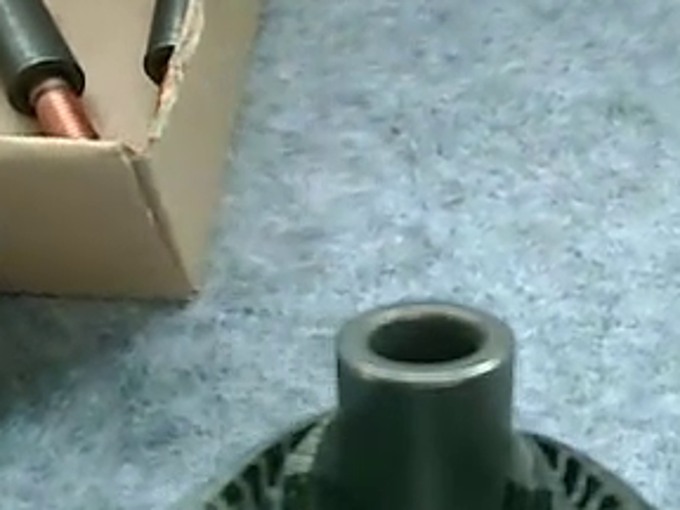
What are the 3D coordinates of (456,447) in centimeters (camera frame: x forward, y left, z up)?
(10.5, -1.2, -1.9)

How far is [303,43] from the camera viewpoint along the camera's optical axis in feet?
0.890

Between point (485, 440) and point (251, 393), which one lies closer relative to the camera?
point (485, 440)

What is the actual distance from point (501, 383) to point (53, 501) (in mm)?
132

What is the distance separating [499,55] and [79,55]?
10.4 centimetres

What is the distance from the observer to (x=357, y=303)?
0.749 feet

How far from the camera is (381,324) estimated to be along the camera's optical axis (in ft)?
0.371

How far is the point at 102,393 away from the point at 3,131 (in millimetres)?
76

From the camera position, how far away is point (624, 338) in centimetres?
21.5

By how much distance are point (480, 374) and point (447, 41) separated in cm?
17.5

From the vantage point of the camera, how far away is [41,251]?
223mm

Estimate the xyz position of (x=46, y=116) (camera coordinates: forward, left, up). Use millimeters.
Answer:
(251, 65, 31)

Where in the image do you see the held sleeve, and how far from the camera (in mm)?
[421, 471], 106 mm

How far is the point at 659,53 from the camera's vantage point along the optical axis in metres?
0.255

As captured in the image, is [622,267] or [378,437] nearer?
[378,437]

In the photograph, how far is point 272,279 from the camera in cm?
23.4

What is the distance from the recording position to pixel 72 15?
0.931 ft
